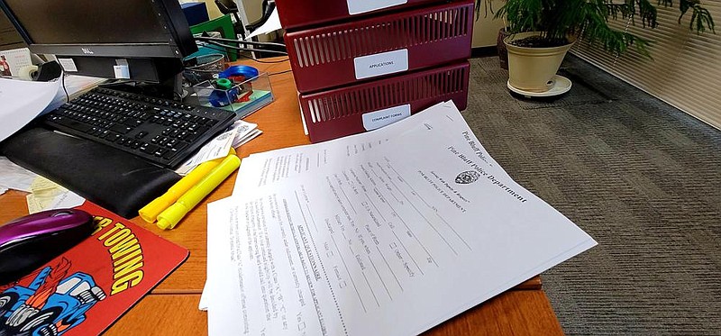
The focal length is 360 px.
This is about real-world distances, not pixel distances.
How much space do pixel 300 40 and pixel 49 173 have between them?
0.42 meters

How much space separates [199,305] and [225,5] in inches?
114

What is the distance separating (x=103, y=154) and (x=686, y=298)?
4.66ft

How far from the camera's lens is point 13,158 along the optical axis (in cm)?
60

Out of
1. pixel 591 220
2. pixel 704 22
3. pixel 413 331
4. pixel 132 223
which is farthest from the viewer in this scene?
pixel 704 22

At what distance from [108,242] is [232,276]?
7.4 inches

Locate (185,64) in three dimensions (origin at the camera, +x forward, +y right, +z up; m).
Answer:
(0.81, -0.40, 0.23)

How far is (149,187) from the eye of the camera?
453mm

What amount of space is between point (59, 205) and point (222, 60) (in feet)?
1.55

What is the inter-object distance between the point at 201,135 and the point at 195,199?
0.14 m

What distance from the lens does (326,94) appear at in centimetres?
50

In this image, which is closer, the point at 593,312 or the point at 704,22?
the point at 593,312

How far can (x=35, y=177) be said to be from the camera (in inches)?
22.0

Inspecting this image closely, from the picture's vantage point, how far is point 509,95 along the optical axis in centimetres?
220

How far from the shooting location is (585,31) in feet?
5.67

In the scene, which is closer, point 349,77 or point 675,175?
point 349,77

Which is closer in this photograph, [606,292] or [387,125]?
[387,125]

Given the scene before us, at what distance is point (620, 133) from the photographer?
66.8 inches

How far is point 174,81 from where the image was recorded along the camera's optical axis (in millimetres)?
704

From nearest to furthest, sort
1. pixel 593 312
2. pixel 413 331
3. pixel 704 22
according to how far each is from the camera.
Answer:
pixel 413 331 → pixel 593 312 → pixel 704 22

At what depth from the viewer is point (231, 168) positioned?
0.50m

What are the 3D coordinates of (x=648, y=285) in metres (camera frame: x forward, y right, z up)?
(1.04, 0.83, -0.34)

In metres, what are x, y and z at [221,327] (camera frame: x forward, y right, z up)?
(0.29, -0.11, -0.13)
